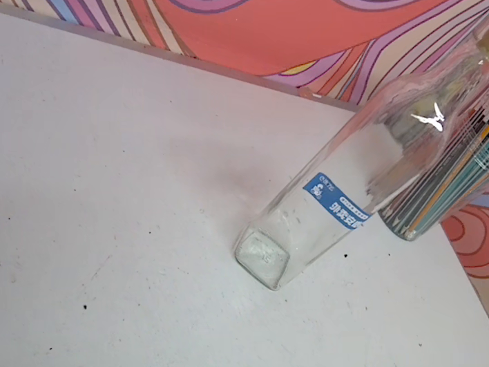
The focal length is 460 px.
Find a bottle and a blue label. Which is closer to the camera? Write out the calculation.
Bottle: at (384, 148), depth ≈ 30.1 cm
Blue label: at (324, 192), depth ≈ 33.3 cm
Compare the depths: 30.1 < 33.3
Closer to the camera: bottle
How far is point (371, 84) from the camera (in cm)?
73.9
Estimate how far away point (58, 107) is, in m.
0.378
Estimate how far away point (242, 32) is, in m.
0.553
